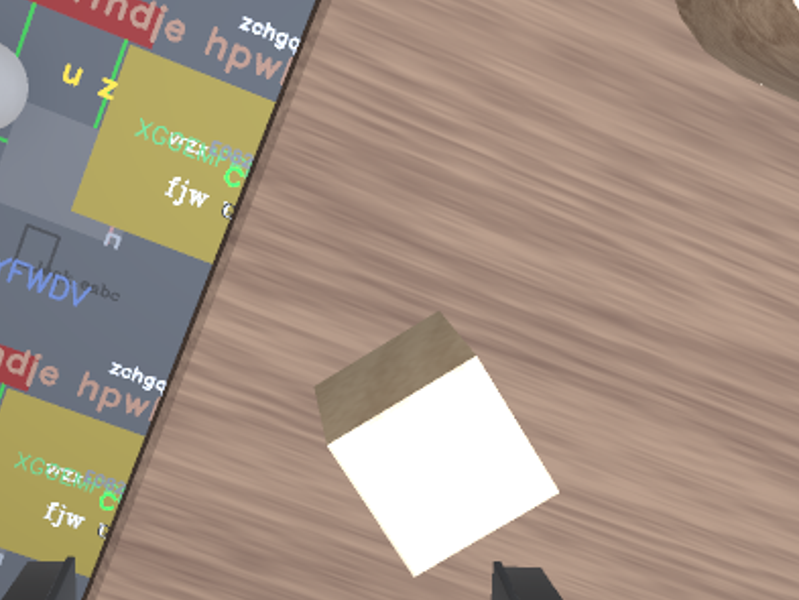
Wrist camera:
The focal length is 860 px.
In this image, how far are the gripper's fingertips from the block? around 4.3 cm
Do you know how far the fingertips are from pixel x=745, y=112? around 13.9 cm
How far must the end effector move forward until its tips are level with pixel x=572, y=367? around 6.6 cm
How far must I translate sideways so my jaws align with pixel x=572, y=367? 6.5 cm to the right
